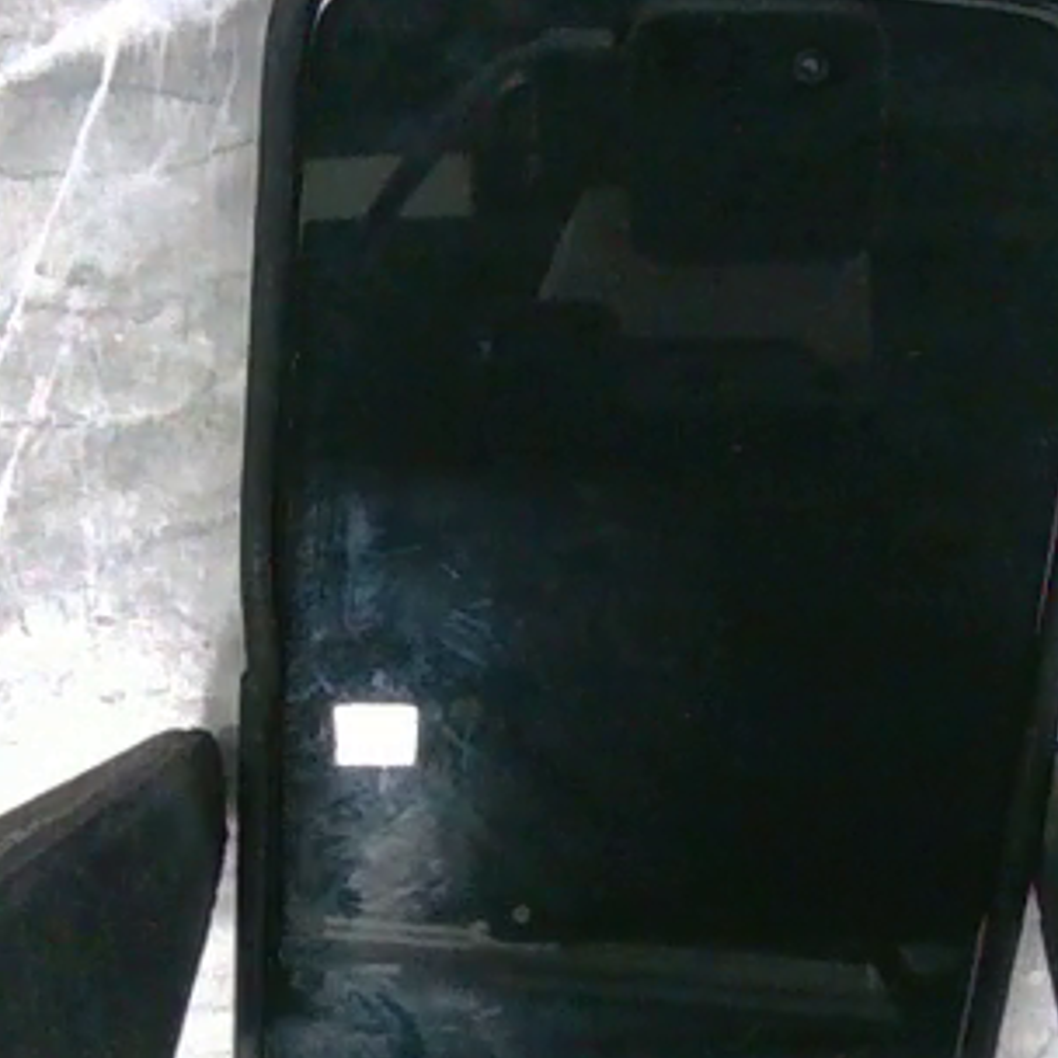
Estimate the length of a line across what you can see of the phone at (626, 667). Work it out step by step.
True span ≈ 7.8 cm
Endpoints: (249, 626), (1055, 715)
Span in pixels = √((1055 − 249)² + (715 − 626)²) = 811 px
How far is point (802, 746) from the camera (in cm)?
14.7
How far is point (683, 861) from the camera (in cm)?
15.0
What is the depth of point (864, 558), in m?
0.142
